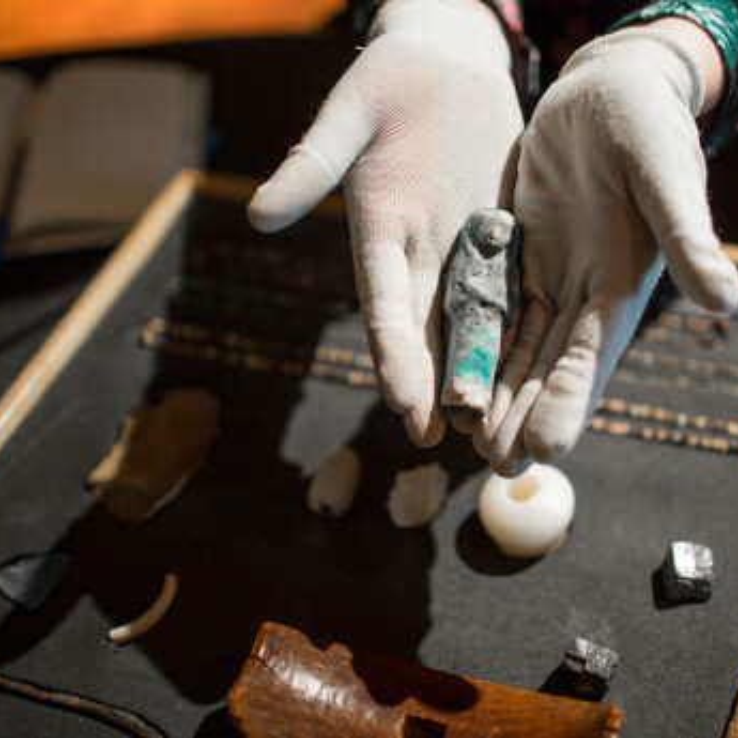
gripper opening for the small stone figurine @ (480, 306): 2.6 cm
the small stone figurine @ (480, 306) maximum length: 7.5 cm
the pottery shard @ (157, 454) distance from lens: 46.3 cm
